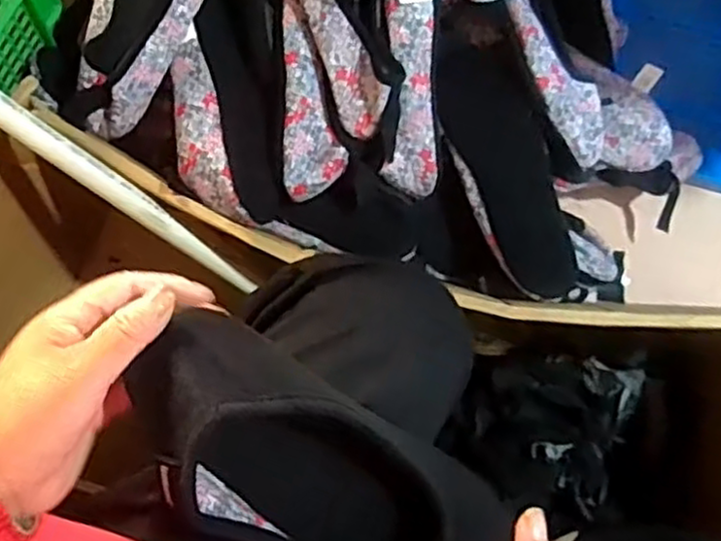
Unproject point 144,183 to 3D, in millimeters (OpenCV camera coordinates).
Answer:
(-191, -78, 610)

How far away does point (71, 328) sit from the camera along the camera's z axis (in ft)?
1.123

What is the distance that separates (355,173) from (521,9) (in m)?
0.243

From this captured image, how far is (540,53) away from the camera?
0.716 metres

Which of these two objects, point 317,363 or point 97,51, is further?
point 97,51

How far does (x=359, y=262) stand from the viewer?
510 mm

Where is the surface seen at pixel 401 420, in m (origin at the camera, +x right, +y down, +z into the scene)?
(0.022, 0.090, 0.474)

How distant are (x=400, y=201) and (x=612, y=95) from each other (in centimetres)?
30.7

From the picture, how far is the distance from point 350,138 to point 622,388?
38.3cm

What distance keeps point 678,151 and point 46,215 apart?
74.6 centimetres

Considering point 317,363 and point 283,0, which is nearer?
point 317,363

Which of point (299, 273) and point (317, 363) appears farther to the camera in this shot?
point (299, 273)

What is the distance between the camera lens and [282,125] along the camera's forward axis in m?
0.638

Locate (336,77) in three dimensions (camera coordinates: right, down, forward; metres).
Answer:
(-0.023, -0.172, 0.625)

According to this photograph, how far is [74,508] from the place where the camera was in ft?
1.449

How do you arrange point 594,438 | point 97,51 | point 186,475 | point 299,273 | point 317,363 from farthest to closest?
1. point 594,438
2. point 97,51
3. point 299,273
4. point 317,363
5. point 186,475

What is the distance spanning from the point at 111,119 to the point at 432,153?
0.303 metres

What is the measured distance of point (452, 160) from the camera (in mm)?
718

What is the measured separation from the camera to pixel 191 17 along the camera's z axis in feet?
2.076

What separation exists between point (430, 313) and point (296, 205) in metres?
0.198

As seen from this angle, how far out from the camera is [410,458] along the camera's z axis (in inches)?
15.38

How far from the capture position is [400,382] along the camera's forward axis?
0.483m

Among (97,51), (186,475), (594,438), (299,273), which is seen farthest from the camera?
(594,438)
